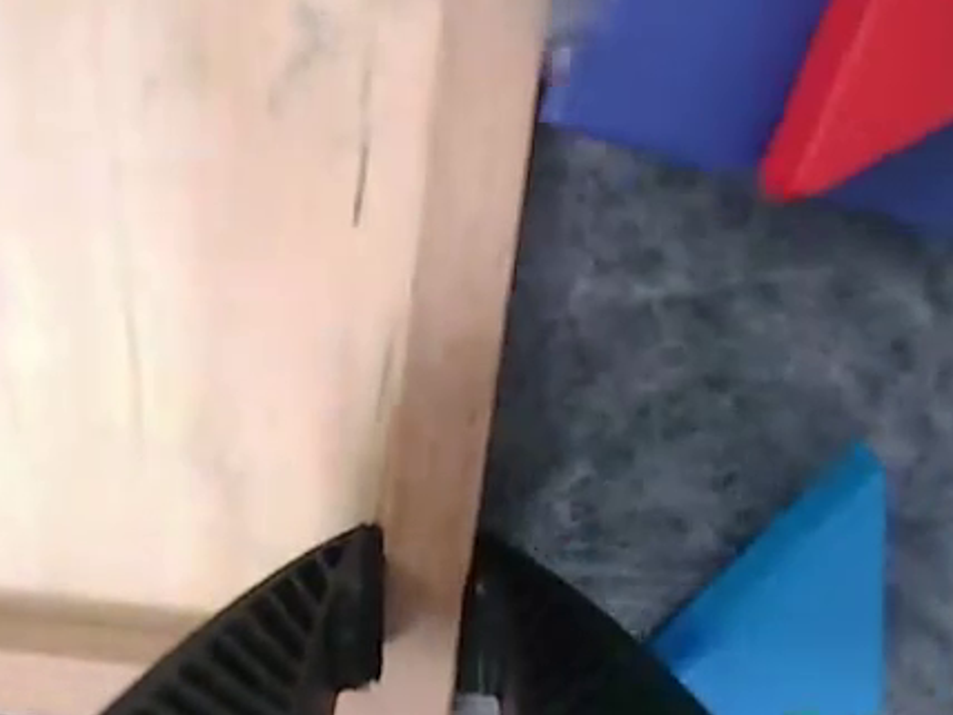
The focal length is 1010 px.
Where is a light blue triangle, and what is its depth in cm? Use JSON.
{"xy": [784, 598], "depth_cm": 11.8}
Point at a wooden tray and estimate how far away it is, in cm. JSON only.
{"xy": [470, 208], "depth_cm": 10.8}
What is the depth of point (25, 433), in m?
0.13
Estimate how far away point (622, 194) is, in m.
0.11
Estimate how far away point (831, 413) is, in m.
0.12
